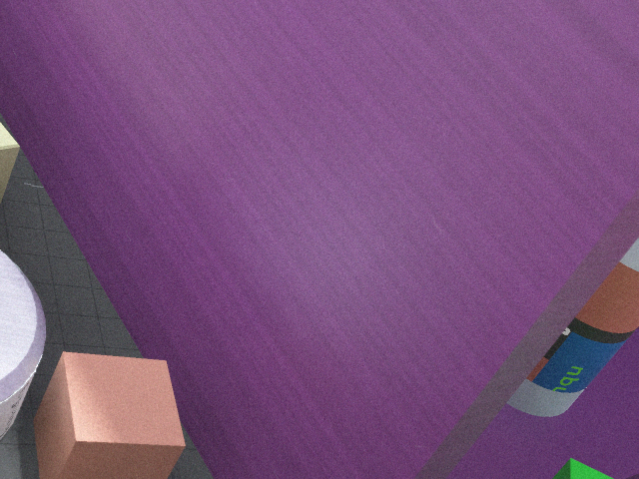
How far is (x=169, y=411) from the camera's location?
1.130 ft

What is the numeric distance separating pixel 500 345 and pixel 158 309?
153 mm

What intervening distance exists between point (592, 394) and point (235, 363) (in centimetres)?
18.1

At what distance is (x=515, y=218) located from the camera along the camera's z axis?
0.272 meters

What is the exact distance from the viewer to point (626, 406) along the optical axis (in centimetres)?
47.8

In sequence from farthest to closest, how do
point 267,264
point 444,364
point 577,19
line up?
point 267,264
point 444,364
point 577,19

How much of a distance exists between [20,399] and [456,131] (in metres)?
0.156

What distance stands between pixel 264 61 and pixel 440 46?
7.1 centimetres

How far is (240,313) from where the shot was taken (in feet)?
1.176

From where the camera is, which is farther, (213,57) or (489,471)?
(489,471)

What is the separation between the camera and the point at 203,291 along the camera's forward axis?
0.373 m

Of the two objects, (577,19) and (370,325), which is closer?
(577,19)

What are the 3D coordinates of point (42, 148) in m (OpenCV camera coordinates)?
(-0.109, -0.036, 0.448)

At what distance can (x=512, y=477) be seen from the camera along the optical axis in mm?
415

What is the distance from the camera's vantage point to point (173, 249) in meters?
0.384

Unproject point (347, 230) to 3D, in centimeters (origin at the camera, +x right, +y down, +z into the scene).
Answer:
(0.8, -0.3, 31.7)

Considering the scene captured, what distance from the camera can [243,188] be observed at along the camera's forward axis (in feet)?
1.154

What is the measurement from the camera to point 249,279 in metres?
0.353

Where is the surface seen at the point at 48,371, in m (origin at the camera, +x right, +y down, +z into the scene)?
(-0.091, 0.044, 0.381)

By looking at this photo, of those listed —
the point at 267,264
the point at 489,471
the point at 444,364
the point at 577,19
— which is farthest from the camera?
the point at 489,471

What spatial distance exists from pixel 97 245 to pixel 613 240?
22.0 cm

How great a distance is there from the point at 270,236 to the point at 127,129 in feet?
0.280
